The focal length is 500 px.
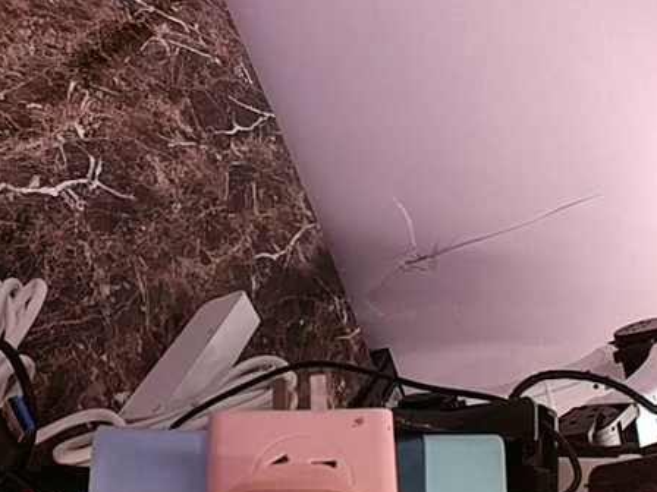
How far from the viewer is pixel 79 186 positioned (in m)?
0.356

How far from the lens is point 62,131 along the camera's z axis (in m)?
0.356

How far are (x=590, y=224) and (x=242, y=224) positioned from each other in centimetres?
50.1

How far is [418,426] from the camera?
176 mm

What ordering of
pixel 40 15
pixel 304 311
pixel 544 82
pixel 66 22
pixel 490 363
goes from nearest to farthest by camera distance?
1. pixel 40 15
2. pixel 66 22
3. pixel 304 311
4. pixel 544 82
5. pixel 490 363

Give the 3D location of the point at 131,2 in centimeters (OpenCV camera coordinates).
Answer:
(-21.6, -28.0, 49.3)

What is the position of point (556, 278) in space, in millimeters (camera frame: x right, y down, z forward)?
(348, 46, 713)

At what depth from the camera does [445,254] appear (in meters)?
0.767

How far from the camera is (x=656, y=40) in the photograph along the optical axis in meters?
0.589

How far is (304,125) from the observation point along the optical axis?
2.630ft

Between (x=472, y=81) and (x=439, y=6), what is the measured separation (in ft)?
0.414

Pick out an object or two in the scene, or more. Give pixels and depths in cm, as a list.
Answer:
- blue plug (145, 486): 14.1 cm

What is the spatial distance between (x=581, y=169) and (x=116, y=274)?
630mm

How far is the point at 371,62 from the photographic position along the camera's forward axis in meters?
0.746

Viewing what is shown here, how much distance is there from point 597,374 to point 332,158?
50.6 centimetres

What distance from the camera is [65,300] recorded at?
31.1cm

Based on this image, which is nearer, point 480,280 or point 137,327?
point 137,327

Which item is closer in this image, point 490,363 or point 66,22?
point 66,22
